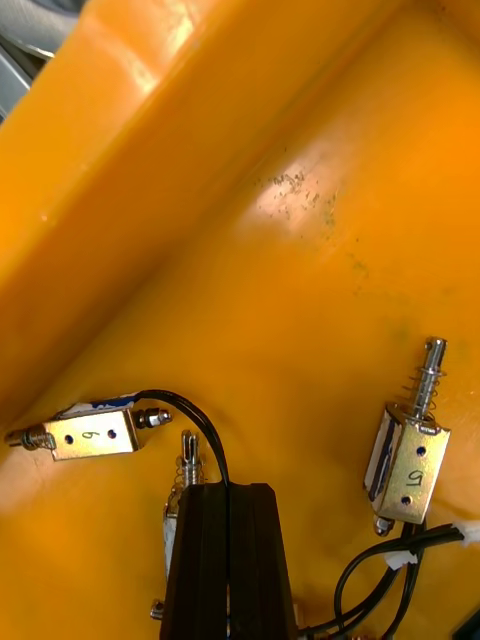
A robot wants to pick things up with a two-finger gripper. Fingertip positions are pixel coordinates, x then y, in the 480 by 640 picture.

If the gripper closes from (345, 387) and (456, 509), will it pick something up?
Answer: No

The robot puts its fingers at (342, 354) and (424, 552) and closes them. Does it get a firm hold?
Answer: No

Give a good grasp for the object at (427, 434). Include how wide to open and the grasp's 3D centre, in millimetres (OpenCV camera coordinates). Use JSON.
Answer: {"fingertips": [[349, 405], [469, 432]], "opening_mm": 37, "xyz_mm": [54, 33, 119]}

